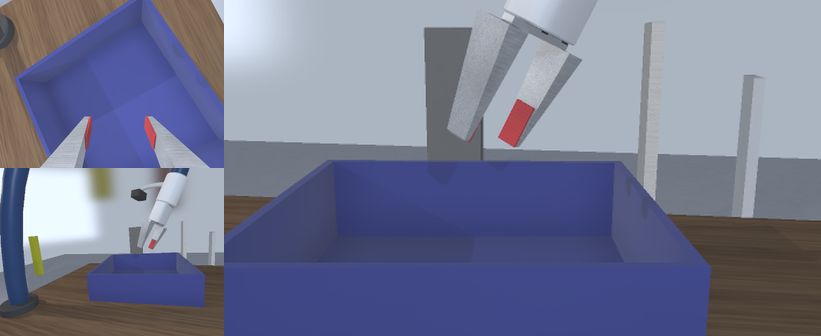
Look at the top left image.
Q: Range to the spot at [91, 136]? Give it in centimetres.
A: approximately 28.4 centimetres
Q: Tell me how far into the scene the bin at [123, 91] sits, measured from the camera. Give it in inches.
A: approximately 10.9 inches
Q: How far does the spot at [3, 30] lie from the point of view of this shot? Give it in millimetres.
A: approximately 330 millimetres
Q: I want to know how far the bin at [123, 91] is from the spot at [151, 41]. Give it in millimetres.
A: approximately 115 millimetres
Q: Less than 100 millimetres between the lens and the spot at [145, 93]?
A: no
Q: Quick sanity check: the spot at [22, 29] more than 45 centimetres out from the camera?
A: no
